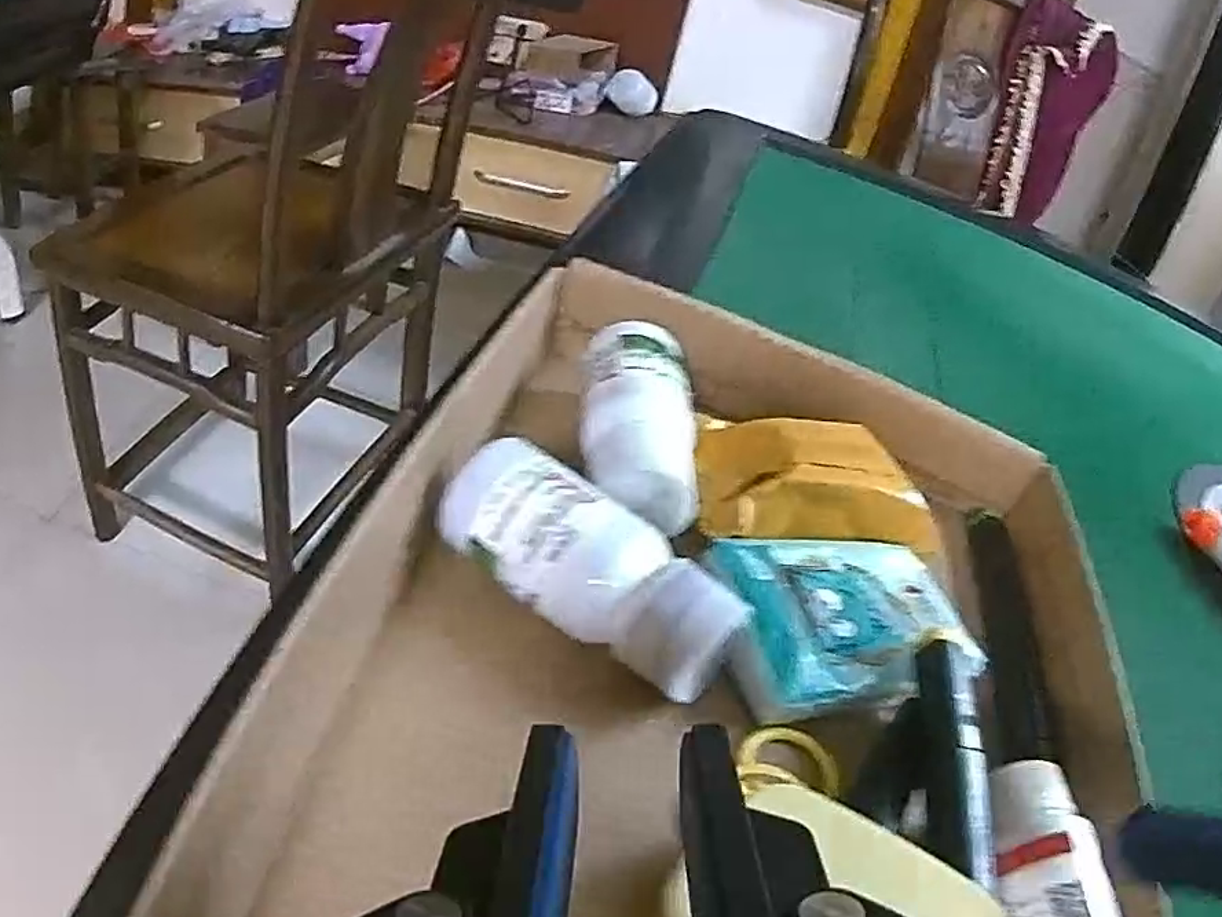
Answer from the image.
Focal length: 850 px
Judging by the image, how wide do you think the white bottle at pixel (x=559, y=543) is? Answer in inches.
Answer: 1.3 inches
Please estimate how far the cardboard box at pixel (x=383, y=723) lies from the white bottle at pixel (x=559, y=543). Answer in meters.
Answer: 0.062 meters
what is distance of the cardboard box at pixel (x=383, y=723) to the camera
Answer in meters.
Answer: 0.194 meters
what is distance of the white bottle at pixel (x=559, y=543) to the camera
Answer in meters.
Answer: 0.206 meters
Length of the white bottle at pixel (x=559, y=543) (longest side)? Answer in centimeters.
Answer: 8.2 centimeters
